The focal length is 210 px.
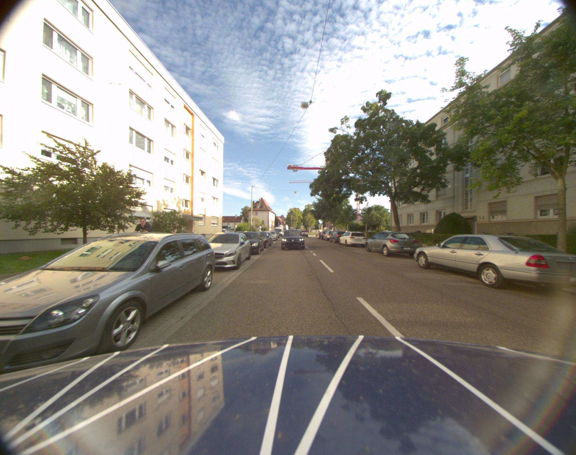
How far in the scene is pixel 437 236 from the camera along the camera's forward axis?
1780 cm

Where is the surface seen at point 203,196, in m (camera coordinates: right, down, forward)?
(-10.74, -3.97, 26.84)

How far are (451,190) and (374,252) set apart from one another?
17501mm

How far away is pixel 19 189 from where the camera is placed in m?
8.50

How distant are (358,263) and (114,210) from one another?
11136mm

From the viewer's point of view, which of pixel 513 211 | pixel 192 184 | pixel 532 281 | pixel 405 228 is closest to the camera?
pixel 532 281

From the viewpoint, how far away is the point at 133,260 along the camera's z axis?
13.9 feet

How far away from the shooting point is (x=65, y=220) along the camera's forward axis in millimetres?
8964

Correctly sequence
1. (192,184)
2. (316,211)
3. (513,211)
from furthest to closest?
(316,211) → (192,184) → (513,211)

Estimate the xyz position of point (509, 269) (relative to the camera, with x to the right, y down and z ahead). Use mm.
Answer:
(5369, 1013, 4925)

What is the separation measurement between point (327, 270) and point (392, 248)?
16.3 feet

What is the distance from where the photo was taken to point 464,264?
6.16 meters

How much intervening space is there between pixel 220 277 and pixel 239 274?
0.78 metres

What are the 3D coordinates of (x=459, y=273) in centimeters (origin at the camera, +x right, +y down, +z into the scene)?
(526, 142, 624)

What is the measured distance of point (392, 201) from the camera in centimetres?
1998

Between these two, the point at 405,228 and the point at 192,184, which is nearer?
the point at 192,184

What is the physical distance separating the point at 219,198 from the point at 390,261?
86.9ft

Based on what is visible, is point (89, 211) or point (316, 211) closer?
point (89, 211)

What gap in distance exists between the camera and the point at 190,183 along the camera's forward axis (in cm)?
2420

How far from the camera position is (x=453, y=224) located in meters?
16.8

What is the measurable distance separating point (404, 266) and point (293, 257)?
6.29m

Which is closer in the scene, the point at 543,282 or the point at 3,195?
the point at 543,282

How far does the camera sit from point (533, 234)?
50.3 ft
